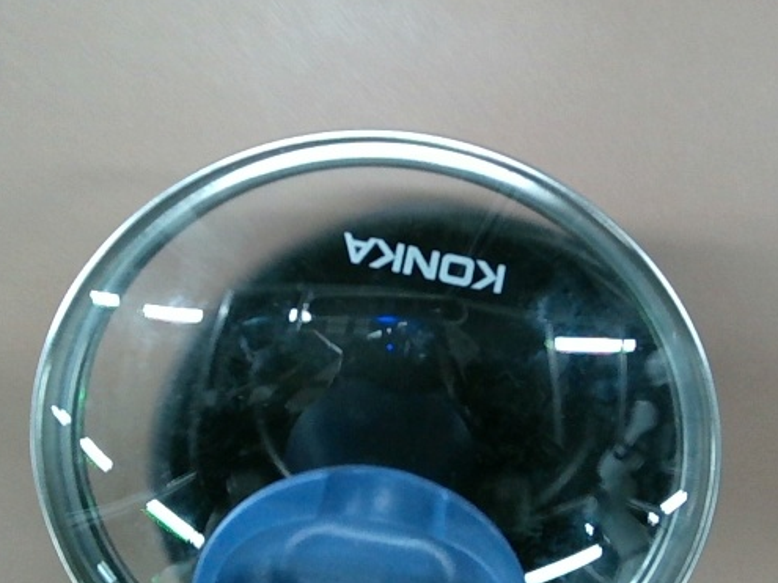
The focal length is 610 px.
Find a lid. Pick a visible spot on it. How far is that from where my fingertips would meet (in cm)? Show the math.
Where the fingertips would meet: pixel (376, 549), depth ≈ 16.4 cm
Lid: pixel (398, 300), depth ≈ 18.5 cm
Ahead = object depth - fingertip depth = 18.5 - 16.4 = 2.1 cm
Right of the fingertips ≈ 0.5 cm
Down from the fingertips ≈ -6.8 cm
Straight-line distance = √(ahead² + right² + down²) = √(2.1² + 0.5² + (-6.8)²) = 7.1 cm
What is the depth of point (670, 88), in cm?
23.3
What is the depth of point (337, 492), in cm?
12.1
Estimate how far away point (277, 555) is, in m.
0.116
